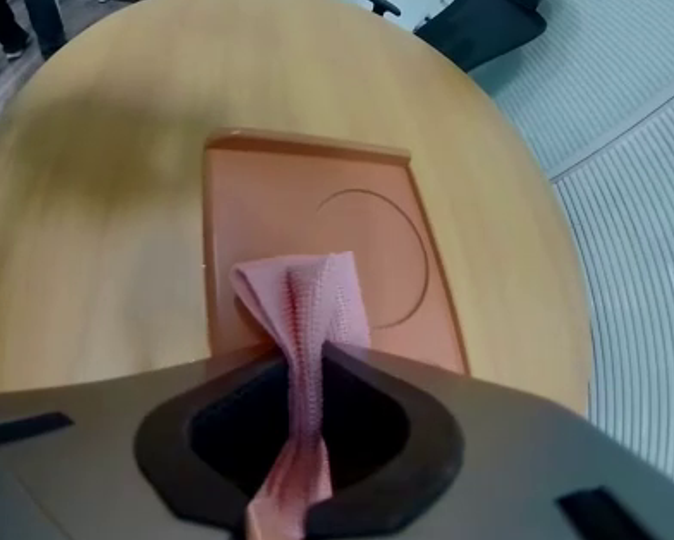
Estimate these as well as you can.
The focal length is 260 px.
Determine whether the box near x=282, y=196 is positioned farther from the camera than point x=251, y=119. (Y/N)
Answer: N
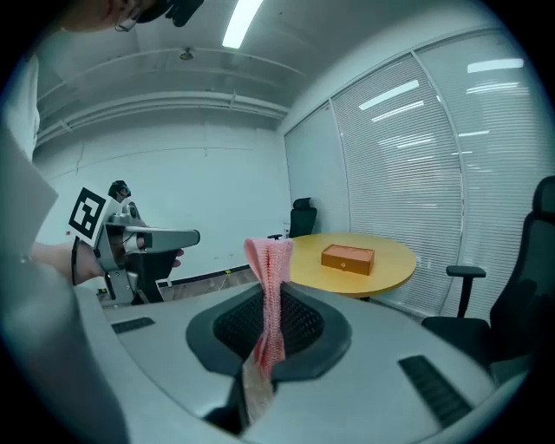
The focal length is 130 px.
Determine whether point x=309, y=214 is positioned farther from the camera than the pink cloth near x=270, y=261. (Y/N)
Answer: Y
